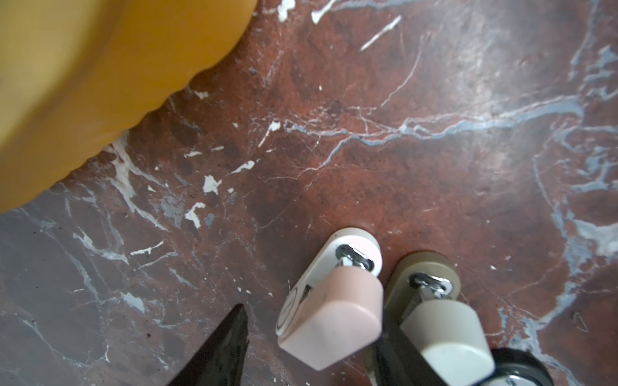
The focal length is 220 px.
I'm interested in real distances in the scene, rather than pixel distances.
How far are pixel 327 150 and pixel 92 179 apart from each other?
14.0 cm

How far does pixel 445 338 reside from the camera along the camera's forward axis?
72 millimetres

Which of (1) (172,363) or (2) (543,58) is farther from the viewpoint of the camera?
(1) (172,363)

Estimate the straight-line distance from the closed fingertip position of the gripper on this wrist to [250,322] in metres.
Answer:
0.072

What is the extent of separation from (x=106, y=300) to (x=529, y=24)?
0.283 m

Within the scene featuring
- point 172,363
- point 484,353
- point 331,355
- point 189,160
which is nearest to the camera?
point 484,353

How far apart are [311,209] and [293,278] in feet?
0.143

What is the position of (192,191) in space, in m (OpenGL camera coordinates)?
(-0.063, 0.000, -0.117)

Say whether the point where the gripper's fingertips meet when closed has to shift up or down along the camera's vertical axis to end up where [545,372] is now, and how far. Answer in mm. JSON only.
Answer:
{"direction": "down", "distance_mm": 34}

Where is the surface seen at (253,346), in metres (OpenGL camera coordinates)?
(-0.039, -0.104, -0.156)

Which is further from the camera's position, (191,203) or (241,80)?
(191,203)

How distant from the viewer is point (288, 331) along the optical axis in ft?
0.319

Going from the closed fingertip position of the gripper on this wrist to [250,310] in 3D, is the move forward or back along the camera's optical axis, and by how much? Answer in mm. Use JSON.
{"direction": "forward", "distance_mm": 48}

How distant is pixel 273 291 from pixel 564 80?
0.502 feet

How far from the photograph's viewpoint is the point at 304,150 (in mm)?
98

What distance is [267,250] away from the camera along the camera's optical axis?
122 millimetres

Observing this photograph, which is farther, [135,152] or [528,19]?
[135,152]

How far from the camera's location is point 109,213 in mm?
135

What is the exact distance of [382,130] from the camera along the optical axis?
89 mm

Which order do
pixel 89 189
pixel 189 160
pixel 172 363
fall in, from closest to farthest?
pixel 189 160, pixel 89 189, pixel 172 363

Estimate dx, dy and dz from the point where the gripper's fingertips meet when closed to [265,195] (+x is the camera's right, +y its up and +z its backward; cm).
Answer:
(-2.1, 4.9, -1.6)

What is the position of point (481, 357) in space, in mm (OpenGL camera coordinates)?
(55, -49, -68)

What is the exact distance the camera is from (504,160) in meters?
0.084

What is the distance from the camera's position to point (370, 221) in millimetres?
104

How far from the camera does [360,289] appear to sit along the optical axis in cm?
7.7
